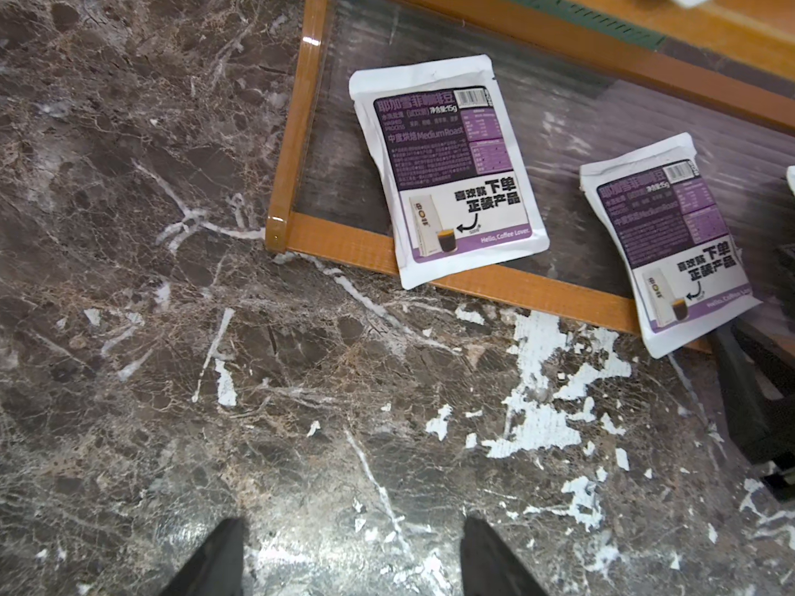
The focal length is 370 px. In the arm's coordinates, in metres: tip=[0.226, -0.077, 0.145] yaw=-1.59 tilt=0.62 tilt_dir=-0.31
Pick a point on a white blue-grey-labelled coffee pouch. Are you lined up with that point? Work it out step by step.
White blue-grey-labelled coffee pouch: at (434, 119)
Going straight down, the gripper lands at: (309, 446)
Gap right in the picture ≈ 0.069 m
Gap up in the picture ≈ 0.183 m
Picture right, in the arm's axes = (cos(yaw), sin(yaw)) = (cos(-1.59), sin(-1.59)) = (-0.019, -1.000)
Picture up, in the arm's axes = (-sin(yaw), cos(yaw)) = (1.000, -0.019)
Move = gap right * picture right + gap up * picture up = 0.069 * (-0.019, -1.000) + 0.183 * (1.000, -0.019) = (0.182, -0.072) m
Target = tip + move = (0.226, -0.077) + (0.182, -0.072) = (0.408, -0.149) m
Length of the move = sqrt(0.182^2 + (-0.072)^2) = 0.196 m
Lined up (within 0.02 m)? 0.196 >= 0.02, so no
